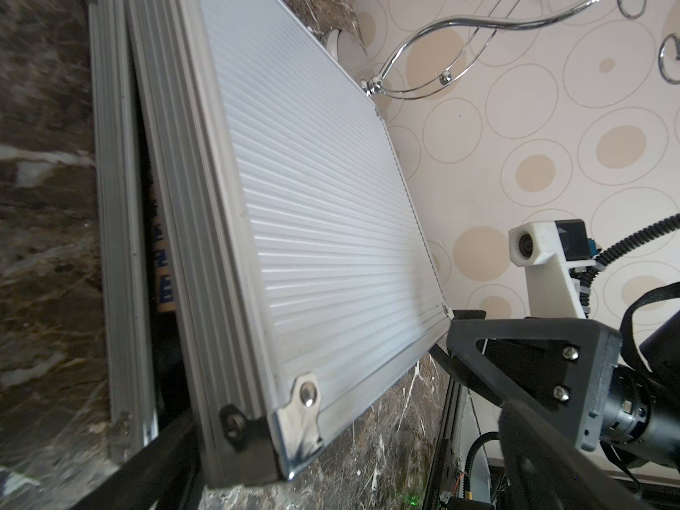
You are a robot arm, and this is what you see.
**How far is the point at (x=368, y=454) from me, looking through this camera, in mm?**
~263 mm

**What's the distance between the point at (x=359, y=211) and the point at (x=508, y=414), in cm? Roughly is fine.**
~14 cm

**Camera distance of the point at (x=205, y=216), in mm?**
~91 mm

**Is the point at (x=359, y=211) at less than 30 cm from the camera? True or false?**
true

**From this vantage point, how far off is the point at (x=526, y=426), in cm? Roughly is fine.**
~8 cm

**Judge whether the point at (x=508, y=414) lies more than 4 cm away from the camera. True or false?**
true

